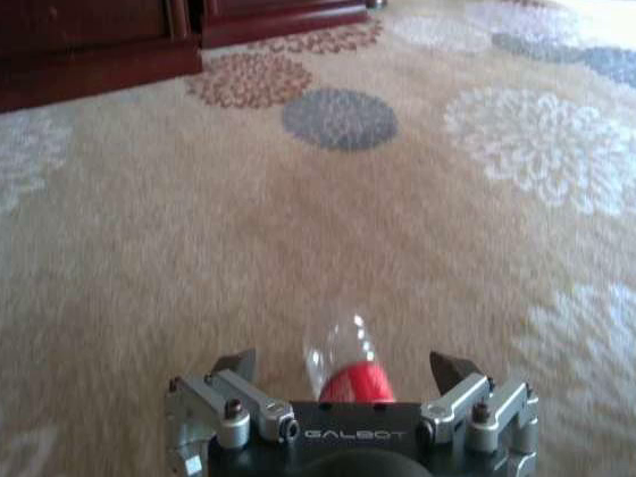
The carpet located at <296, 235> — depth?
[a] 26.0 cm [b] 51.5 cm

b

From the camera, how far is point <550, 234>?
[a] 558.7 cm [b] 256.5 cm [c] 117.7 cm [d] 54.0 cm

d

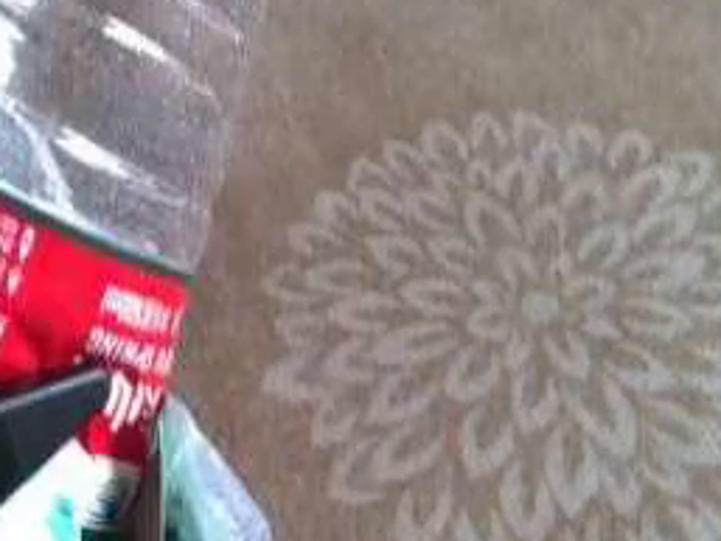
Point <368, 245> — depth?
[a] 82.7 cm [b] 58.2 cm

a

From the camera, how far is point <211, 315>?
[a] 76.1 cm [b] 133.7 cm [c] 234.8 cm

a

